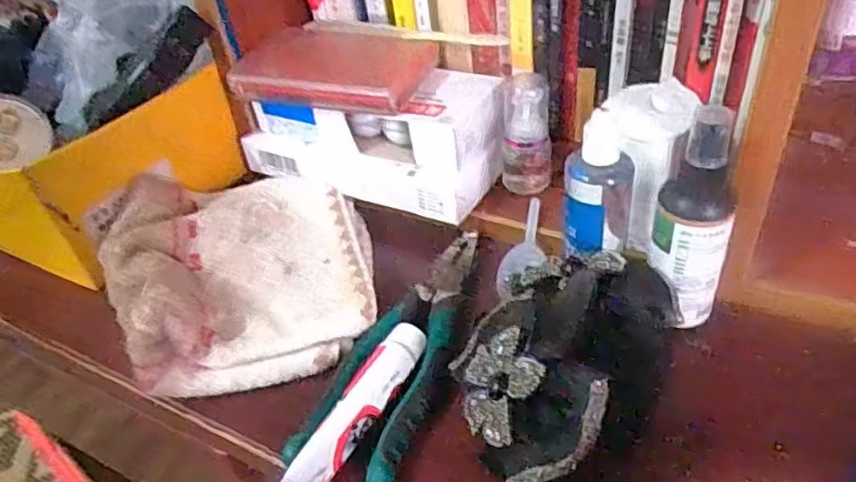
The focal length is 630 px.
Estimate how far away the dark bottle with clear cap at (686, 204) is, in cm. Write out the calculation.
Edge pixels: (715, 104), (674, 325)
Actual size ≈ 11.8 cm
Apparent size = √((715 - 674)² + (325 - 104)²) = 225 px
Distance = focal length · actual size / apparent size = 630 · 11.8 / 225 = 33.0 cm
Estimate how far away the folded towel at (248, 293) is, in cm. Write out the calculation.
Edge pixels: (102, 278), (372, 278)
Actual size ≈ 18.2 cm
Apparent size = 372 - 102 = 270 px
Distance = focal length · actual size / apparent size = 630 · 18.2 / 270 = 42.5 cm
